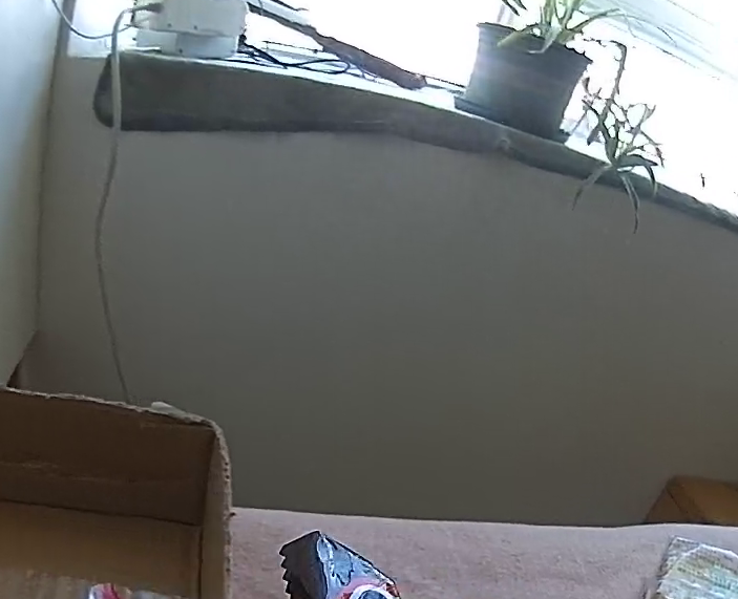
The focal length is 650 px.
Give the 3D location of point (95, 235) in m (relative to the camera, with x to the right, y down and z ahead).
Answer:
(-0.282, -0.079, 0.633)

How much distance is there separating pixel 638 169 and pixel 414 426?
0.412 metres

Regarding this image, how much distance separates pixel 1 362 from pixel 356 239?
14.98 inches

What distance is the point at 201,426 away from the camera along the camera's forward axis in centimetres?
26.7

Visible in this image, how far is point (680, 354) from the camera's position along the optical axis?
2.727 ft

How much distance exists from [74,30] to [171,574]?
0.537m

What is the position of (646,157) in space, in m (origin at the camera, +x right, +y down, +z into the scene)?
(0.255, -0.146, 0.563)

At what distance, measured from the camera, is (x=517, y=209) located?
27.84 inches

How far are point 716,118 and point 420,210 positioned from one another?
4.144ft

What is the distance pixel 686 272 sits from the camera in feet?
2.557

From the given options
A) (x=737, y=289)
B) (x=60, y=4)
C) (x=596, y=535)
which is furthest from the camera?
(x=737, y=289)

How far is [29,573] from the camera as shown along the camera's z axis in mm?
231

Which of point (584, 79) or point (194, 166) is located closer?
point (194, 166)

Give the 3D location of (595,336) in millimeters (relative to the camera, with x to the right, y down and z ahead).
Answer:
(288, 38, 791)

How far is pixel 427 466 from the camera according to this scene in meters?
0.817

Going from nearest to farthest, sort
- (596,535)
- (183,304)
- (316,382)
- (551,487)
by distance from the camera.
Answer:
(596,535) → (183,304) → (316,382) → (551,487)

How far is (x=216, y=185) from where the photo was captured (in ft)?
2.101

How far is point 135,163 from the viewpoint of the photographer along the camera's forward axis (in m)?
0.615

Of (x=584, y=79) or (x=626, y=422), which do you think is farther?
(x=626, y=422)

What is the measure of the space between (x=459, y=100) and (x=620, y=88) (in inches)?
7.88

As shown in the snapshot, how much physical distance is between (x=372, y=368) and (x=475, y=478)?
236mm

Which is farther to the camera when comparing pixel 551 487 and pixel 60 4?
pixel 551 487

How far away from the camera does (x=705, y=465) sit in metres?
0.940
